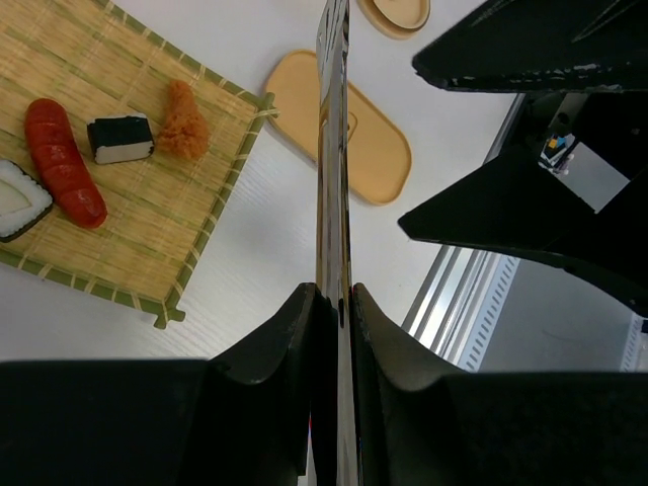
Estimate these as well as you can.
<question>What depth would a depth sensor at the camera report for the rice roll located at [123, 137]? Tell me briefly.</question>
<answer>The rice roll located at [123, 137] sits about 274 millimetres away.</answer>
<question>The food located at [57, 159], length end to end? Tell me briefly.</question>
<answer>It measures roughly 93 millimetres.</answer>
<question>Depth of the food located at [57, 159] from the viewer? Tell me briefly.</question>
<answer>Approximately 264 millimetres.</answer>
